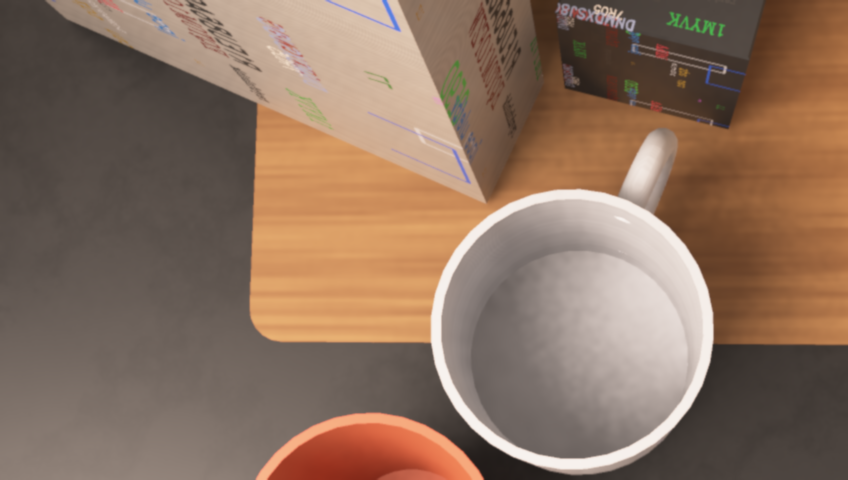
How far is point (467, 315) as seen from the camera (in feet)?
1.745

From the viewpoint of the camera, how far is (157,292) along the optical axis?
588 millimetres

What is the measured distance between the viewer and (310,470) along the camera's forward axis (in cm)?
49.4

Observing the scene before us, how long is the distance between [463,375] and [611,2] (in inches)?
5.51

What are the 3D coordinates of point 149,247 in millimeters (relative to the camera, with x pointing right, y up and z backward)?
(-111, -3, -592)

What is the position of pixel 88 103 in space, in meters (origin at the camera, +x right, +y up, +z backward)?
(-0.139, 0.056, -0.606)

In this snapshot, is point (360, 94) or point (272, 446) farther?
point (272, 446)

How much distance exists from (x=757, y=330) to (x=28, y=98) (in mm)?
310

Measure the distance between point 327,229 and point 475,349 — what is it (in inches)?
3.02

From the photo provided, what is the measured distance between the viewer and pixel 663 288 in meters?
0.552

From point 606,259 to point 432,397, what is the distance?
0.086 meters

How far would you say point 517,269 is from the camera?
565 mm

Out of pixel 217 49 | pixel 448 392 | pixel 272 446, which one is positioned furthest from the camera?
pixel 272 446

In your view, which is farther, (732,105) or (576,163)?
(576,163)

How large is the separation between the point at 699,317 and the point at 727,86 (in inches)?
3.61

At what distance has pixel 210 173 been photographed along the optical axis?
1.948 feet

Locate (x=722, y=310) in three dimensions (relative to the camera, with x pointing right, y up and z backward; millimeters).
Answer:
(113, -27, -557)

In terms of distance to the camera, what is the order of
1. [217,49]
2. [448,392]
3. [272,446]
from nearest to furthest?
[448,392]
[217,49]
[272,446]

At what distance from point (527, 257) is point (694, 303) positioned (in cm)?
9.1

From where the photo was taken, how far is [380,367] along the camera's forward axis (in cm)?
57.1

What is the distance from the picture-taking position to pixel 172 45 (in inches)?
21.75

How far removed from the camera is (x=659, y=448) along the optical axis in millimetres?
552
